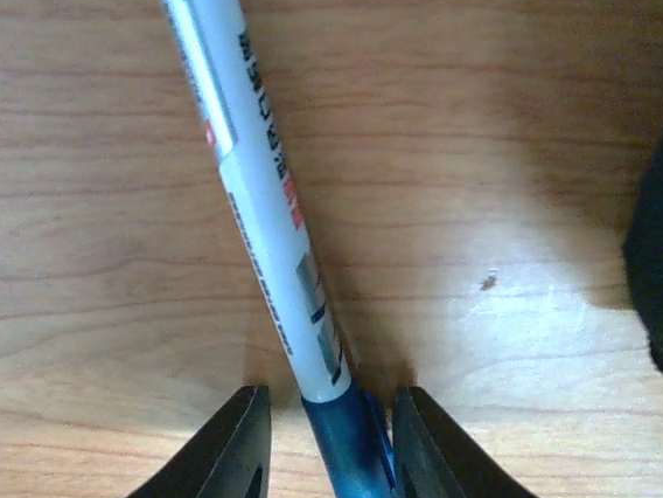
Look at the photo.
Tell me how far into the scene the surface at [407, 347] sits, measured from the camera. 9.1 cm
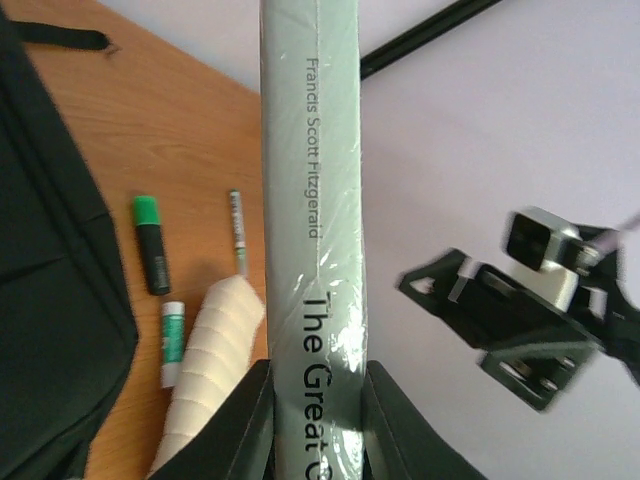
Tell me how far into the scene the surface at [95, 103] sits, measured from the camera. 41.6 cm
